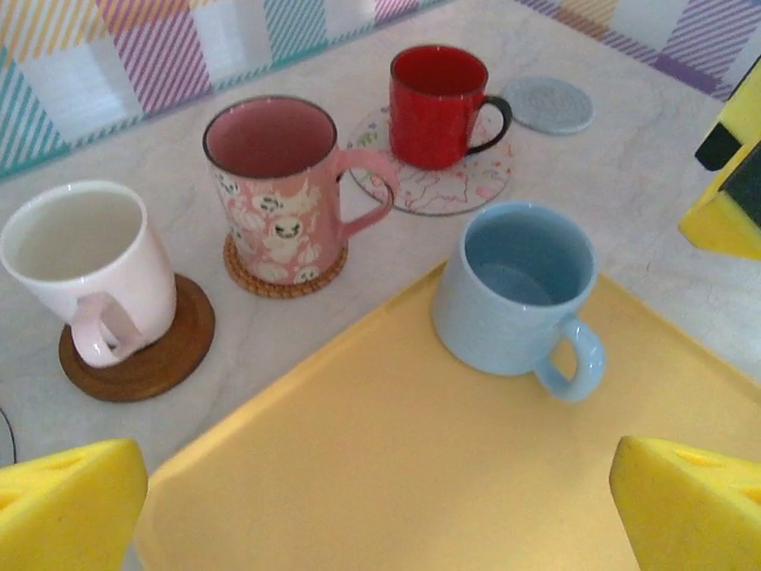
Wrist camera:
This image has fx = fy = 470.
Measured from the camera, the blue cup located at (519,289) is 15.0 inches away.
Of the pink patterned cup located at (280,190) and the empty grey coaster located at (546,105), the one nearer the lens is the pink patterned cup.
The Euclidean distance from the empty grey coaster located at (546,105) to the blue cup located at (519,289) measures 10.9 inches.
The estimated distance from the patterned coaster located at (451,184) to the red cup located at (439,105) is 3.3 inches.
Taking depth into account, the brown coaster located at (153,356) and the pink patterned cup located at (280,190) are 6.2 inches apart.
For the red cup located at (439,105), the width is 4.2 inches.
